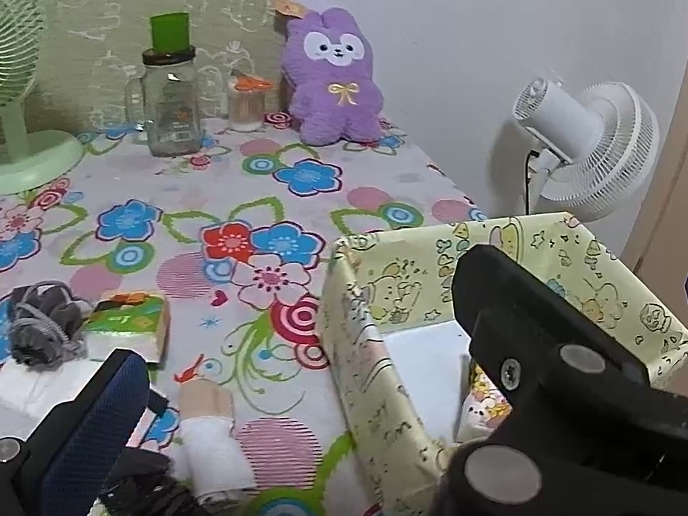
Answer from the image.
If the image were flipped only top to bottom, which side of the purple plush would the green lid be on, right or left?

left

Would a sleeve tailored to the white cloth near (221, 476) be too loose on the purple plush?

no

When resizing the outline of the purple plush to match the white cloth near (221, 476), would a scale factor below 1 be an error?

no

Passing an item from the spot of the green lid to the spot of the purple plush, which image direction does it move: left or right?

right

